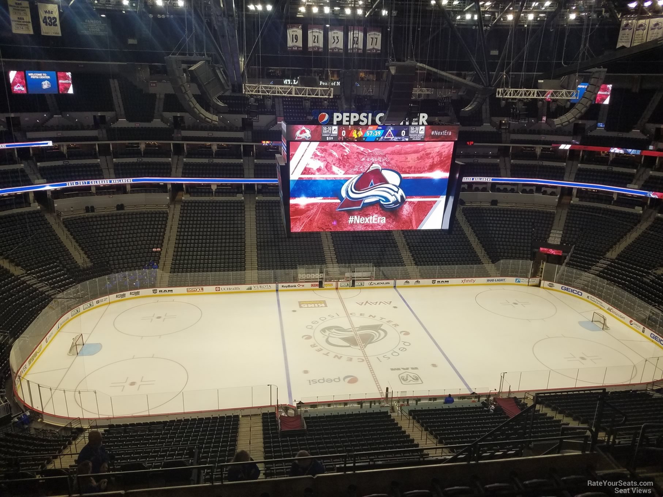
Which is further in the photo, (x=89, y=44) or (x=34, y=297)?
(x=89, y=44)

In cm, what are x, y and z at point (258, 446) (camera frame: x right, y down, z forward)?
(-201, 545, 1317)

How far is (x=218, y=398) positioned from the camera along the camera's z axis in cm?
1634

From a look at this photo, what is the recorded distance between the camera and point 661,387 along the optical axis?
56.9 feet

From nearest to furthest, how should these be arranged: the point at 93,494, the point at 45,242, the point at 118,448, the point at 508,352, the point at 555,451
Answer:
the point at 93,494 < the point at 555,451 < the point at 118,448 < the point at 508,352 < the point at 45,242

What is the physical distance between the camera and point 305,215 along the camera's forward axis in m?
22.4

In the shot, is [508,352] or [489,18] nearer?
[508,352]

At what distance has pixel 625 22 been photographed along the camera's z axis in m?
28.7

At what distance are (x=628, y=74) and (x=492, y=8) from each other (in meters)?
12.1

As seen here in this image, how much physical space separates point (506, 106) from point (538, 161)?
553cm

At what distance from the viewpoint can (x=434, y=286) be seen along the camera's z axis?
29.1 metres

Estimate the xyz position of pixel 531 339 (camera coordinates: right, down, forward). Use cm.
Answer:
(923, 419, 2208)

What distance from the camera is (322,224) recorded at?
22766mm

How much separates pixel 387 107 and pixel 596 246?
59.8ft

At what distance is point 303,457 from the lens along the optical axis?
21.1ft

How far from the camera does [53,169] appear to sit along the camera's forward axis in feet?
101

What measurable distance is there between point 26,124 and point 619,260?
127 feet

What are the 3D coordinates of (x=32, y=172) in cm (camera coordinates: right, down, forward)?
(-1879, -476, 3005)

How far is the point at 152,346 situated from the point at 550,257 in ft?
81.7

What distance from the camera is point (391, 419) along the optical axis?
15.1 meters

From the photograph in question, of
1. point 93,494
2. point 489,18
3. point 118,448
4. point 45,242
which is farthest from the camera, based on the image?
point 489,18

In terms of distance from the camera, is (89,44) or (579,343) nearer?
(579,343)

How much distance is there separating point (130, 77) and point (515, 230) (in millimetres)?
29981
